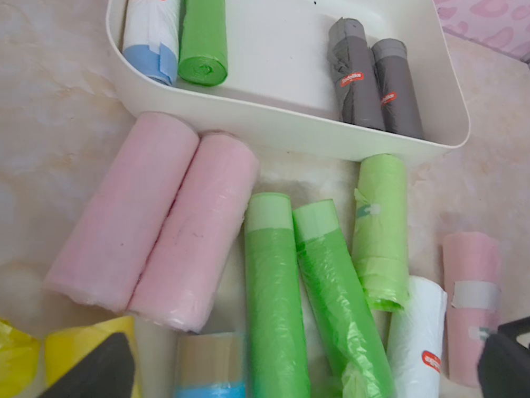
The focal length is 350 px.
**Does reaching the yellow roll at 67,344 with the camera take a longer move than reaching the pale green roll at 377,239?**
no

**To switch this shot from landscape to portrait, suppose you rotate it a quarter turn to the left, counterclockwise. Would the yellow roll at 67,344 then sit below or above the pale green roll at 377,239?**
below

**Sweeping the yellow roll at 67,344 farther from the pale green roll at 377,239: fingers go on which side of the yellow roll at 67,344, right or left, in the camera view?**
right

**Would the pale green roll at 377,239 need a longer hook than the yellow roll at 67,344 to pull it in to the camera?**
yes

